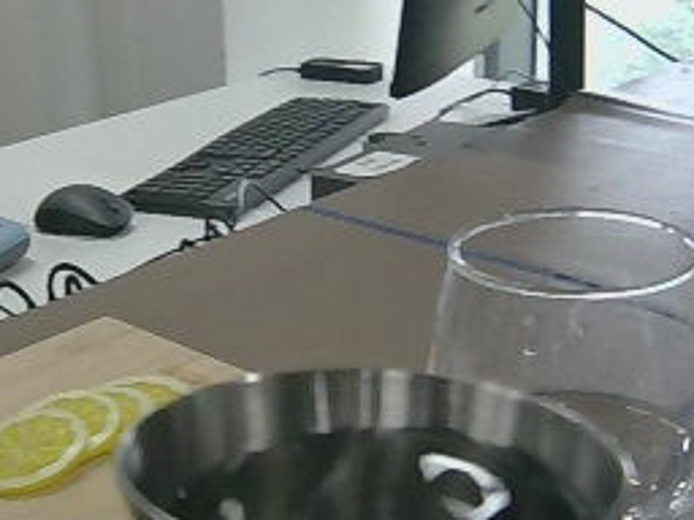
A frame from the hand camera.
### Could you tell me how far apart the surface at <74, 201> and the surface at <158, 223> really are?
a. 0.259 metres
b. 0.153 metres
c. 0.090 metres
c

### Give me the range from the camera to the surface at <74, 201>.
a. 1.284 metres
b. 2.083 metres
a

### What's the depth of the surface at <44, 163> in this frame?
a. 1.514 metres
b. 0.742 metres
a

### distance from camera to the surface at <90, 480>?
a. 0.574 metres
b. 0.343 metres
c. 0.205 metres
a

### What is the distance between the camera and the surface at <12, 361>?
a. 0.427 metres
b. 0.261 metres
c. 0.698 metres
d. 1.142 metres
c

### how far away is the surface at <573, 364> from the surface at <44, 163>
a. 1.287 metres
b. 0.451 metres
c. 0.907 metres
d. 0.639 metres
a

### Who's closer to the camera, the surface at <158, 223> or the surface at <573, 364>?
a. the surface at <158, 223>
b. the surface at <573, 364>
b

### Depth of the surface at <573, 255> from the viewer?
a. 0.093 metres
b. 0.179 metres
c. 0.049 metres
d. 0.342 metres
d

